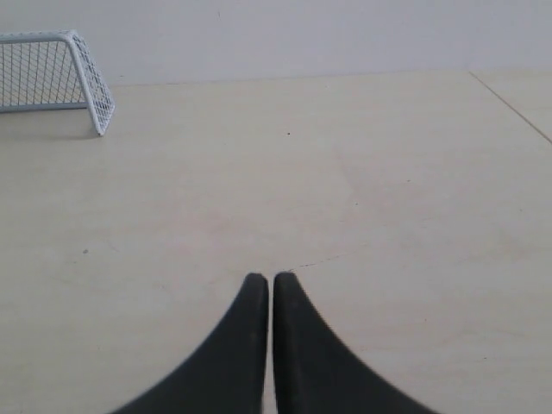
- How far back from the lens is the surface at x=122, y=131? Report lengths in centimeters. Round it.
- About 55cm.
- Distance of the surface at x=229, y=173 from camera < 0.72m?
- yes
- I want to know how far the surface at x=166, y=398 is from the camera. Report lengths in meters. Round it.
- I'd estimate 0.06m.
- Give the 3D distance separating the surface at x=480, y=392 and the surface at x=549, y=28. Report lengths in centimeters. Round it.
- Approximately 60cm.
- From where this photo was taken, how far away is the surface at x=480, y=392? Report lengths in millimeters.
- Approximately 270mm.
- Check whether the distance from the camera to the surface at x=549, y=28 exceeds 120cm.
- no
